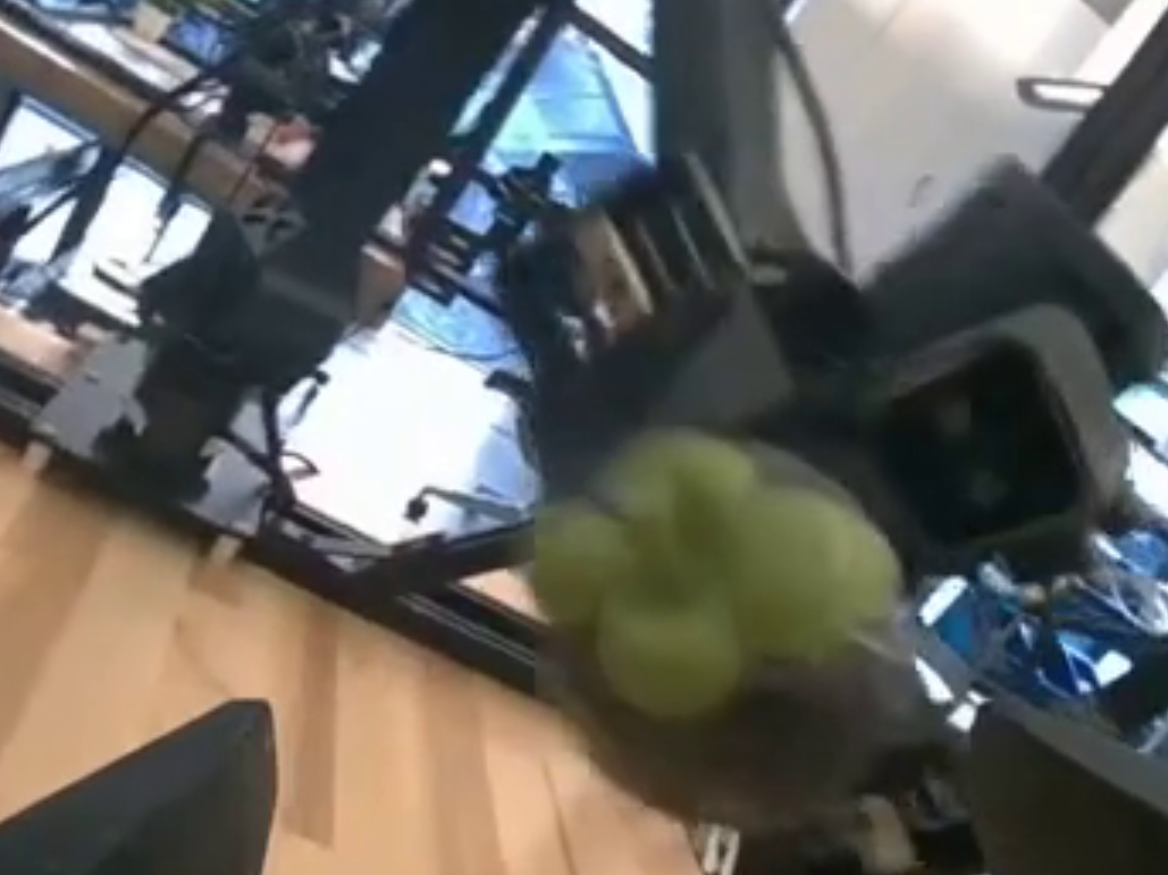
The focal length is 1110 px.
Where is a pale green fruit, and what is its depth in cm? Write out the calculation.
Position in the image: (665, 634)
Opposite edges: (597, 651), (744, 651)
Size in pixels = 744 - 597 = 147 px
Real size: about 2.4 cm
Distance = focal length * real size / size in pixels = 1110 * 2.4 / 147 = 18.1 cm
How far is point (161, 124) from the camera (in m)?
1.664
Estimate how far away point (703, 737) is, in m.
0.184
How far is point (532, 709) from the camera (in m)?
0.688
